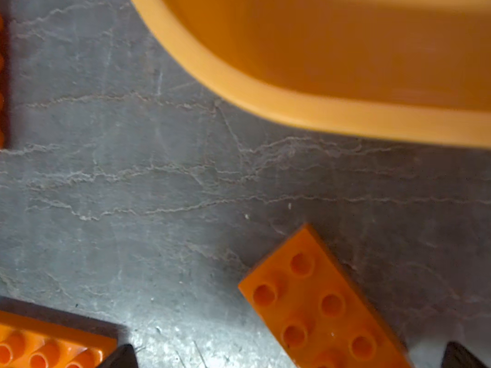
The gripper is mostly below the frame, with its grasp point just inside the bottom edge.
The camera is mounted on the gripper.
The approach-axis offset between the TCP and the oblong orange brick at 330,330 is 1.3 cm.
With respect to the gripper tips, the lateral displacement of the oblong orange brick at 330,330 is 1.7 cm to the right.
